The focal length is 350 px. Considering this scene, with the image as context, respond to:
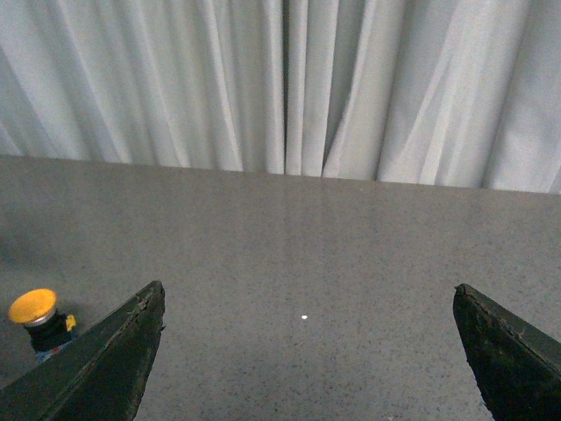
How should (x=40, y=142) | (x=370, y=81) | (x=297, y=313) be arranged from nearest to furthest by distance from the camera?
(x=297, y=313) → (x=370, y=81) → (x=40, y=142)

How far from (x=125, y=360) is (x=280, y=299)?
34.5 cm

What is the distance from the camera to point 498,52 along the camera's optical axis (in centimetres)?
50.9

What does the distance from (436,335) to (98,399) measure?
36.6 centimetres

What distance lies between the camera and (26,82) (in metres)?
0.701

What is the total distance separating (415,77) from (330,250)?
29.3 centimetres

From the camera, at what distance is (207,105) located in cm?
67.0

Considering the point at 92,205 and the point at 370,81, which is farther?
the point at 92,205

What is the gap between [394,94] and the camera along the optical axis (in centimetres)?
56.2

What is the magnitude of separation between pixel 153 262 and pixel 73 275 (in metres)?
0.104

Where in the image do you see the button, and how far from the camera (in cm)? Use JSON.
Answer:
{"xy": [35, 308], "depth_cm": 31.5}

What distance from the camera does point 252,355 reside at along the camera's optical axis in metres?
0.349

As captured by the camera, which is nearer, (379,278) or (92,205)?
(379,278)

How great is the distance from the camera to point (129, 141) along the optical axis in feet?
2.503

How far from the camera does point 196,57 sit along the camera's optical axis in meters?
0.623

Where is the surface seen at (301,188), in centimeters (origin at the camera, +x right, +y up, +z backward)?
(3.8, 5.0, -65.5)

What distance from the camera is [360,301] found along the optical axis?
0.407 metres

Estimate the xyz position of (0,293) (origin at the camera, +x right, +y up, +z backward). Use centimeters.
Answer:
(-35.2, -9.9, -43.4)
